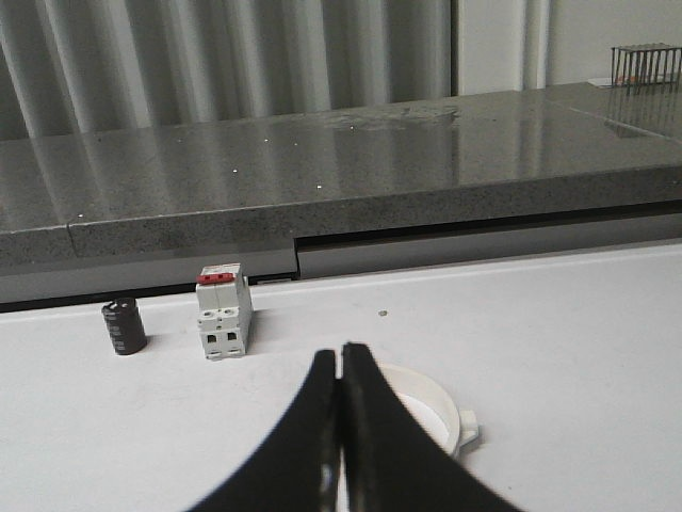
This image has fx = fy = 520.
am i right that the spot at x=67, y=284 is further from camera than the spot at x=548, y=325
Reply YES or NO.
YES
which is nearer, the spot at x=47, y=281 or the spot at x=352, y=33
spot at x=47, y=281
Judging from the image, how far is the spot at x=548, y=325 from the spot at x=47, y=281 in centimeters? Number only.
52.4
